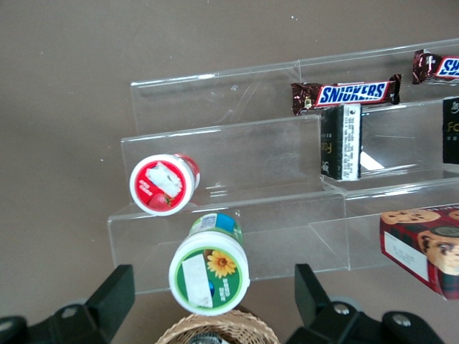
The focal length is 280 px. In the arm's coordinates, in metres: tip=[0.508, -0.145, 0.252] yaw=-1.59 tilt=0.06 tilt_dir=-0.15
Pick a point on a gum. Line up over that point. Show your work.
Gum: at (209, 276)
Spot straight below the gripper: (218, 249)
Gap right in the image: about -0.007 m
Gap up in the image: about -0.018 m
Image right, in the arm's axes = (cos(yaw), sin(yaw)) = (cos(-1.59), sin(-1.59)) = (-0.019, -1.000)
Image up, in the arm's axes = (-sin(yaw), cos(yaw)) = (1.000, -0.019)
Move = gap right * image right + gap up * image up = -0.007 * (-0.019, -1.000) + (-0.018) * (1.000, -0.019) = (-0.018, 0.007) m
New position = tip + move = (0.508, -0.145) + (-0.018, 0.007) = (0.490, -0.138) m
Length of the move = sqrt((-0.018)^2 + 0.007^2) = 0.019 m
Already lined up (within 0.02 m)? 0.019 < 0.02, so yes
